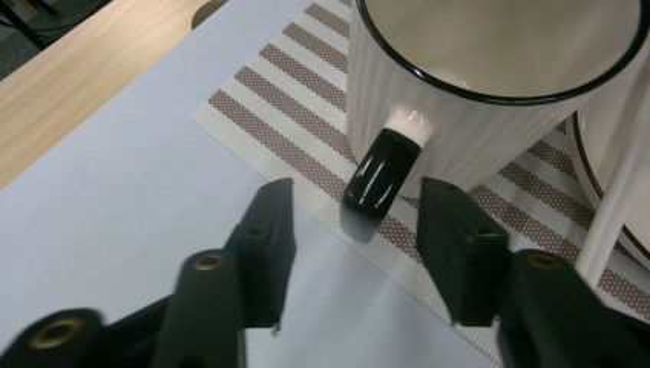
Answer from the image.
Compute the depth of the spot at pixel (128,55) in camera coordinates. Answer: approximately 231 millimetres
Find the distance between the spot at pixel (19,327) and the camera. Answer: approximately 161 millimetres
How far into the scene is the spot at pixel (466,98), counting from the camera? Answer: approximately 89 millimetres
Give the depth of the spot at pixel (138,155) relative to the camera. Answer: approximately 192 millimetres
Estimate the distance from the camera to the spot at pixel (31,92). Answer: approximately 221 millimetres
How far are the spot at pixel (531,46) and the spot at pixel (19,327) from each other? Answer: approximately 275 millimetres
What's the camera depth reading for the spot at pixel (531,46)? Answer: approximately 148 millimetres
